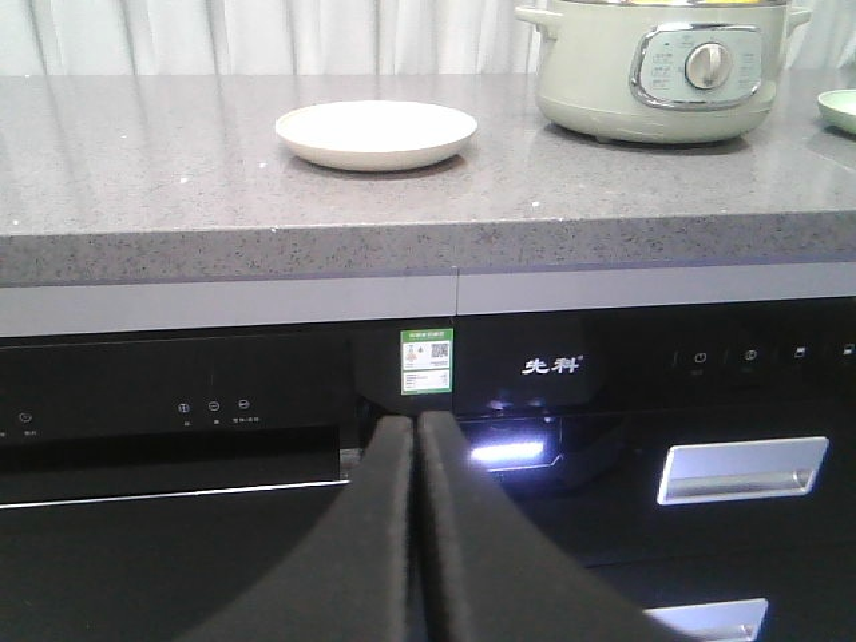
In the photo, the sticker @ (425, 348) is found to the right of the gripper.
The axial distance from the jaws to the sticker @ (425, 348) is 398 mm.
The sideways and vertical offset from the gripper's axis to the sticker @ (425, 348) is 18 mm right and 175 mm down.
